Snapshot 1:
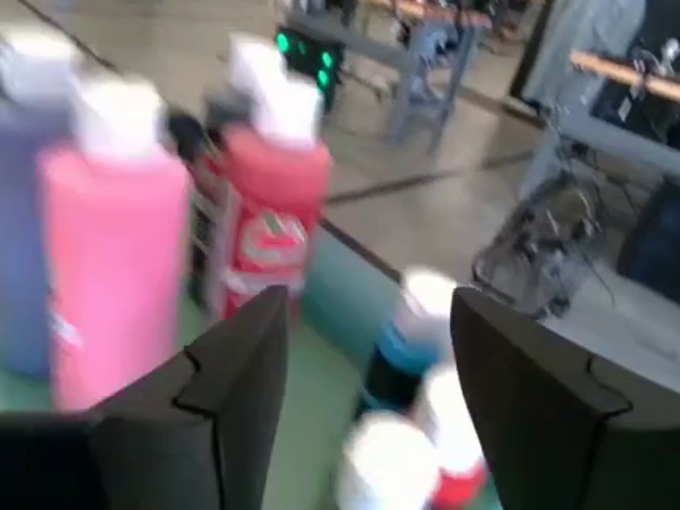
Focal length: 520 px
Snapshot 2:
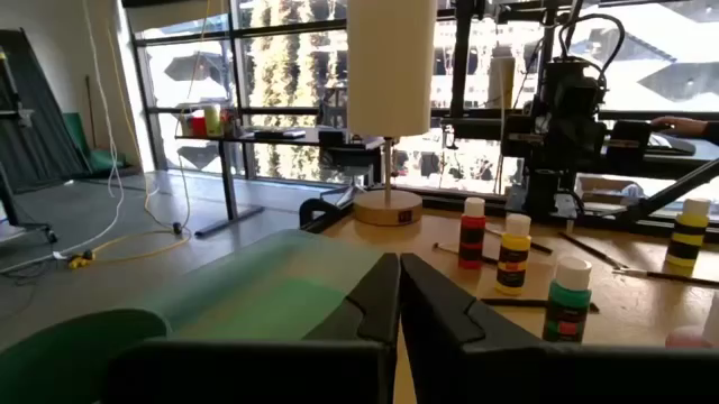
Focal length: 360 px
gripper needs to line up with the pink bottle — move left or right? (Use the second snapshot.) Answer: right
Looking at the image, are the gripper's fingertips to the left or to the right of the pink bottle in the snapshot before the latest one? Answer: right
